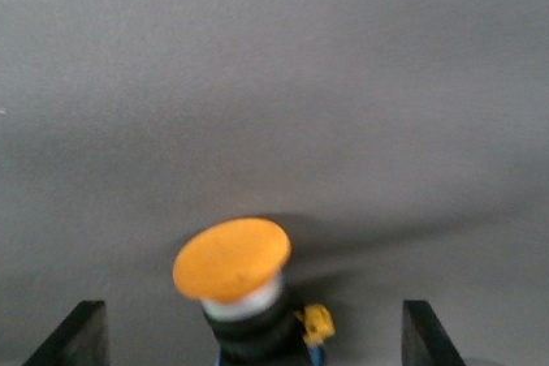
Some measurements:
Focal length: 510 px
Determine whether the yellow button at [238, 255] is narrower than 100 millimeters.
Yes.
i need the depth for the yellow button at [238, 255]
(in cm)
16.8
